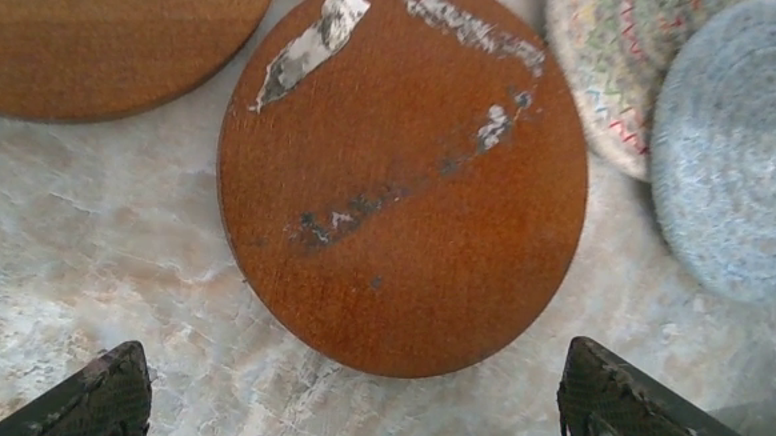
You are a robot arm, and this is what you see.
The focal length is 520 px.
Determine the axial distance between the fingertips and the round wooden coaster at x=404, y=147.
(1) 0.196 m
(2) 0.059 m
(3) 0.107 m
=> 2
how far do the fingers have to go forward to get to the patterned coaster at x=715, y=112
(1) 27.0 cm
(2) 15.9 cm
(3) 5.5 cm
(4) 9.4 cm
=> 4
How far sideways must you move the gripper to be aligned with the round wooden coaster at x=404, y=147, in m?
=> Right 0.013 m
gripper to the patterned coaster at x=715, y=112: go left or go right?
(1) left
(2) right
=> 2
